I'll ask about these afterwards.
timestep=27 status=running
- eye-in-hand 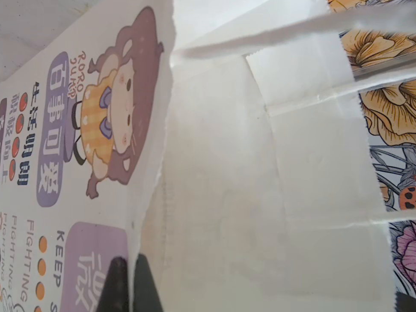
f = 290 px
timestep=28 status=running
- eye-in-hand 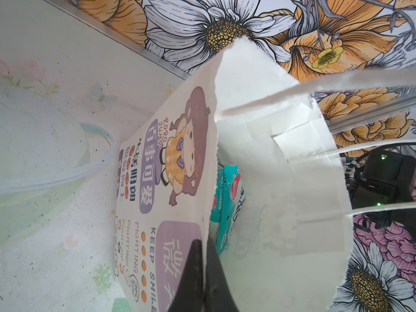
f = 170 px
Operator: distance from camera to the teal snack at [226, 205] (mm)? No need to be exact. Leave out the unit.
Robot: 224
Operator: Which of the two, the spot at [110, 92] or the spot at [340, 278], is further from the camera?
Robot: spot at [110, 92]
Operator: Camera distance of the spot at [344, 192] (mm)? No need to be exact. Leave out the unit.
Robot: 214
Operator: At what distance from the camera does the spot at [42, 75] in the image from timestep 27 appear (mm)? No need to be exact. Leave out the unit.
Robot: 186
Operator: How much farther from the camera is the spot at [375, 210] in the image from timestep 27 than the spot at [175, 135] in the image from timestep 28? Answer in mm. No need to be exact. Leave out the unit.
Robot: 85
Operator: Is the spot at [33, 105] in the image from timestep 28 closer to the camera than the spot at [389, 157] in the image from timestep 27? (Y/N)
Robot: Y
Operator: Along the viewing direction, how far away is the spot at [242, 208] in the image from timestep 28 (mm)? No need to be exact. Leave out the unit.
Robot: 271
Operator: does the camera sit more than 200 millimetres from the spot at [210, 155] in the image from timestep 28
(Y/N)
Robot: N
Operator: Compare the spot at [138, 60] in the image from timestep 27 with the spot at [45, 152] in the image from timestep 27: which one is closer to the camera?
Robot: spot at [138, 60] in the image from timestep 27
